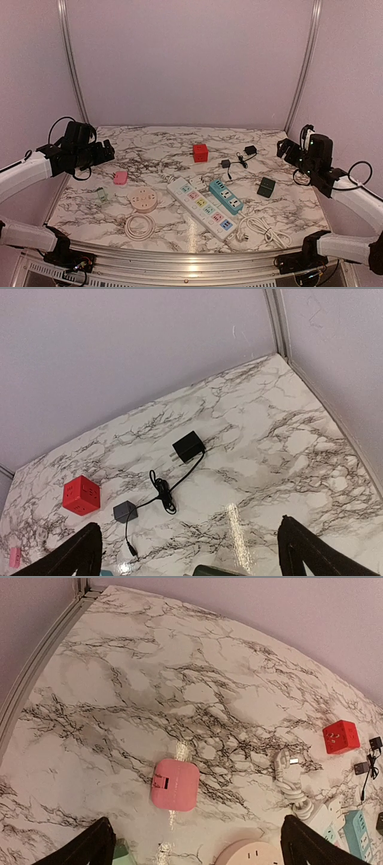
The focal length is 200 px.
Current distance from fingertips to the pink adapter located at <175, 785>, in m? 0.156 metres
